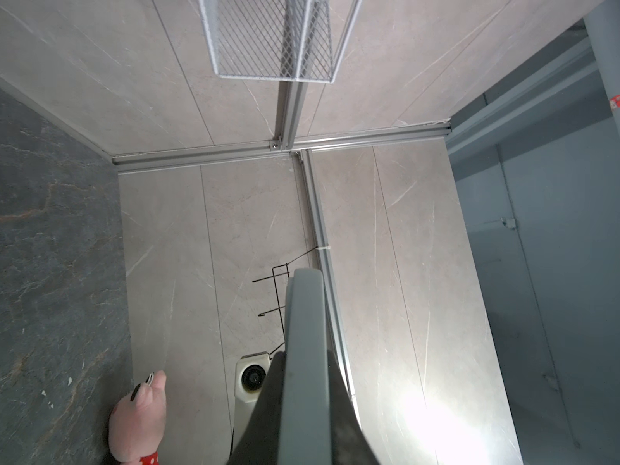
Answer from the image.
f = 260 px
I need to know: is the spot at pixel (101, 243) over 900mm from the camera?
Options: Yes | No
No
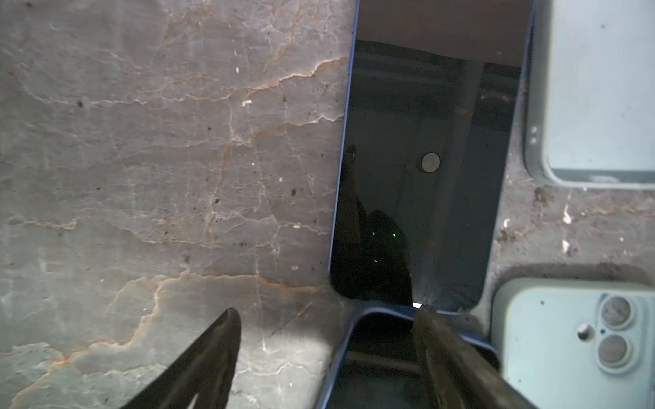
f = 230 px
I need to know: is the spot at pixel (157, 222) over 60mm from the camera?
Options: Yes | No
Yes
